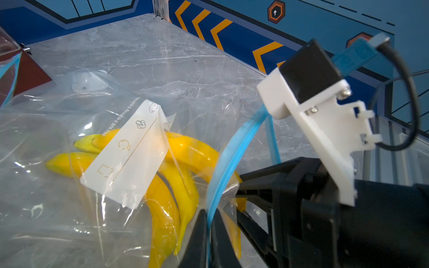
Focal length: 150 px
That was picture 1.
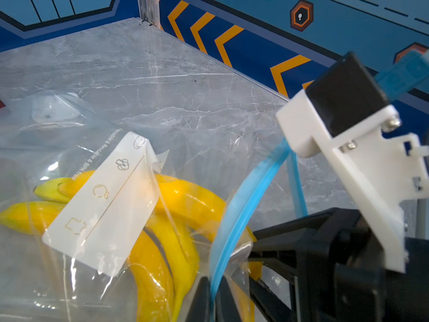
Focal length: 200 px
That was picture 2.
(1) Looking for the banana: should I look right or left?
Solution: Left.
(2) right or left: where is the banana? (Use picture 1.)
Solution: Left.
